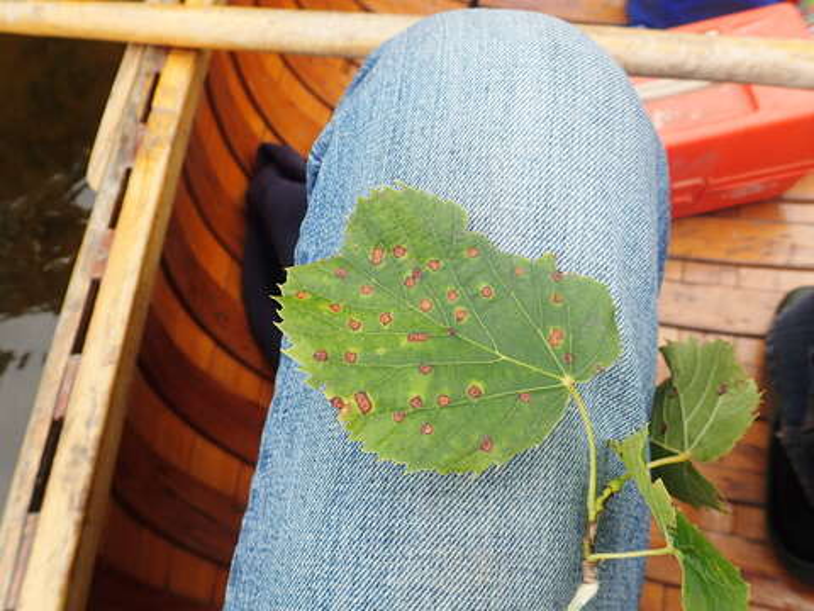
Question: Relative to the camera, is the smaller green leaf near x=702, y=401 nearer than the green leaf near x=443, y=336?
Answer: Nope.

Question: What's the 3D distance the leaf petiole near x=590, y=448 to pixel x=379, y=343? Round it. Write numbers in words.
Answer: Nine centimetres.

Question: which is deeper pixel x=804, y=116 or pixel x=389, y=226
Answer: Pixel x=804, y=116.

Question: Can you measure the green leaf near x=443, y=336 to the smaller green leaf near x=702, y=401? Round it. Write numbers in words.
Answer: Seventeen centimetres.

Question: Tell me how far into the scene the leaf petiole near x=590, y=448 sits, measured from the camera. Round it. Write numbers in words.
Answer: Forty-two centimetres.

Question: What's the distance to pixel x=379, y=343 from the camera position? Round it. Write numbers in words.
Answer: Forty-one centimetres.

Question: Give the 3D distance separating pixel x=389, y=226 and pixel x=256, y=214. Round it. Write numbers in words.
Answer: Thirty-seven centimetres.

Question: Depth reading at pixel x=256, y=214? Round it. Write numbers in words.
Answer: Seventy-seven centimetres.

